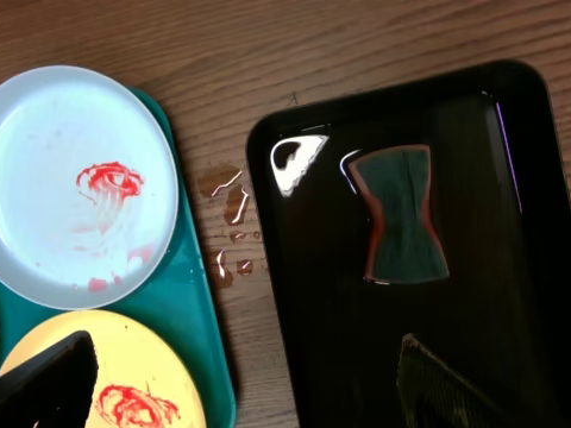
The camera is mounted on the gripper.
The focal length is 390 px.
**Question:** Is the gap between the fingertips and the yellow plate at 144,394 smaller than 10cm? Reply YES or NO.
**Answer:** NO

